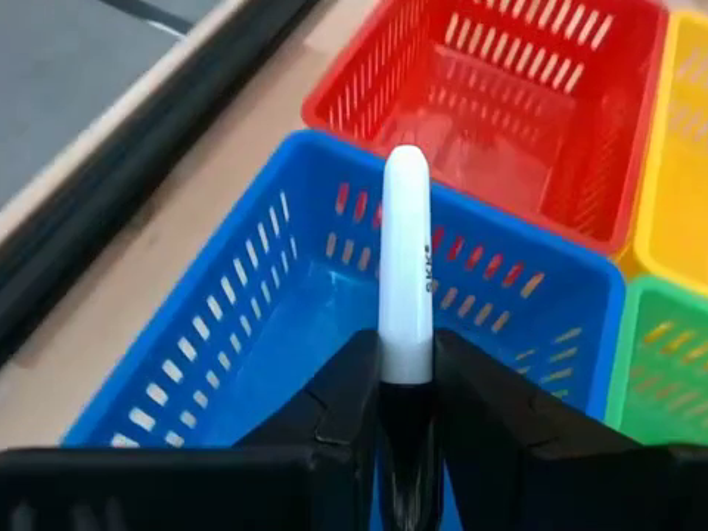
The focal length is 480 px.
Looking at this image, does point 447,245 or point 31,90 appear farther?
point 31,90

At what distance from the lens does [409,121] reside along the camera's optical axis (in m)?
0.241

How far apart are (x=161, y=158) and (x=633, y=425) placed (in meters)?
0.216

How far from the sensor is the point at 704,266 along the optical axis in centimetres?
21.9

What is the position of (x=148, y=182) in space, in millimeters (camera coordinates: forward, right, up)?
(198, -85, 34)

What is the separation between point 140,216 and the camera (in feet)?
0.650

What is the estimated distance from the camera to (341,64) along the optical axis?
0.174 metres

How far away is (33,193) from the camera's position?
0.187m

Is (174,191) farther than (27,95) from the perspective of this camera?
No

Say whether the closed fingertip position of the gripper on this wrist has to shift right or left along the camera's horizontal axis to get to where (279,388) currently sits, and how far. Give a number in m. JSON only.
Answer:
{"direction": "left", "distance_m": 0.039}

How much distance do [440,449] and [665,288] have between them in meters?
0.094

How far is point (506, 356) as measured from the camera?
0.180 metres

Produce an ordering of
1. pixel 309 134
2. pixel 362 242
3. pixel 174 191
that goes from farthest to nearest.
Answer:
pixel 174 191 > pixel 362 242 > pixel 309 134

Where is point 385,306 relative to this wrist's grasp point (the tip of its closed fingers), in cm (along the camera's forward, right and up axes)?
(-0.6, -0.6, 1.1)

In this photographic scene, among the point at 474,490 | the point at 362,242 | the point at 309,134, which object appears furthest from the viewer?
the point at 362,242

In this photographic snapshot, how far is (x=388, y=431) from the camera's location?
3.76 inches

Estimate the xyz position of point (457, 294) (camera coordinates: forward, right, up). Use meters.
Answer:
(0.176, 0.038, -0.011)

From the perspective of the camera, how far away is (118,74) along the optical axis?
1403 mm

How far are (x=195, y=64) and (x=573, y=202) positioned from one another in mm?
179

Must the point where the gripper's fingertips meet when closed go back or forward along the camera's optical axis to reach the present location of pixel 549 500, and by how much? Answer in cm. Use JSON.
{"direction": "back", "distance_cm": 5.7}

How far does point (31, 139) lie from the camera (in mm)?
1263

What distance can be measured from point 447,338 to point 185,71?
0.608 feet

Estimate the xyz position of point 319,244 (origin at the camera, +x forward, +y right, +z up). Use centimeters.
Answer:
(18.5, -1.3, 0.8)

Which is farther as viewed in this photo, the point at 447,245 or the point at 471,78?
the point at 471,78

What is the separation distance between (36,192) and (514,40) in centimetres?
23.6

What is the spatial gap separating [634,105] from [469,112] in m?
0.082

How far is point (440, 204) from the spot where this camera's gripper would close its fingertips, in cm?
5.9
